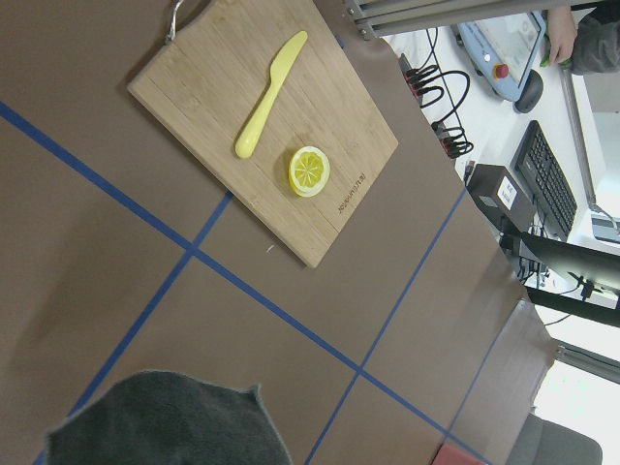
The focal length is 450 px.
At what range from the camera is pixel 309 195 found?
581 mm

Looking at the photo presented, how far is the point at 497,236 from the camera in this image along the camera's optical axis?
1164 mm

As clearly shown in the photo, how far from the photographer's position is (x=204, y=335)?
562 mm

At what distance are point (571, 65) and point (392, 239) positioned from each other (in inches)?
34.04

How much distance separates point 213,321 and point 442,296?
0.499 m

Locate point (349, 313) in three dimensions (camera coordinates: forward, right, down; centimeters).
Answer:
(72.3, 6.2, 12.6)

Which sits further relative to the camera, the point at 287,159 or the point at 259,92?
the point at 287,159

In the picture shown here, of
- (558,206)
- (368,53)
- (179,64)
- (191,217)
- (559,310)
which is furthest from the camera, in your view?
(558,206)

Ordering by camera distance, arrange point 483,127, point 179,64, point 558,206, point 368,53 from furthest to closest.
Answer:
point 558,206 > point 483,127 > point 368,53 > point 179,64

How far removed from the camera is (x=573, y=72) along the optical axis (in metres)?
1.227

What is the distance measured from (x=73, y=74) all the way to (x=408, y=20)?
383 mm

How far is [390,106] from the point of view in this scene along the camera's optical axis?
27.02 inches

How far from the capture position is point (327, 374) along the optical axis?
72.0 centimetres

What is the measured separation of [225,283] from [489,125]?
2.576 feet

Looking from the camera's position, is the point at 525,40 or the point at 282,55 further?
the point at 525,40

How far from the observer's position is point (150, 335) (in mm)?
516

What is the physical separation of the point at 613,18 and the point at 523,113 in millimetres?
335

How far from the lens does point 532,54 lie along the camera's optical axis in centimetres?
106.5

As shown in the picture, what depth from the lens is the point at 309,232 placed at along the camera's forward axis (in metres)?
0.617

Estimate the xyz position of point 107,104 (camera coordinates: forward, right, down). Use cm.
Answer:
(43.8, -19.8, -12.7)

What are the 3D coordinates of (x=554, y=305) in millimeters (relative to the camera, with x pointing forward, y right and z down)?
(1133, 615, 178)

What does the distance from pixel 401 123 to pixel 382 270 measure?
0.790 ft

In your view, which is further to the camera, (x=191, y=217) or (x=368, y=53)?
(x=368, y=53)
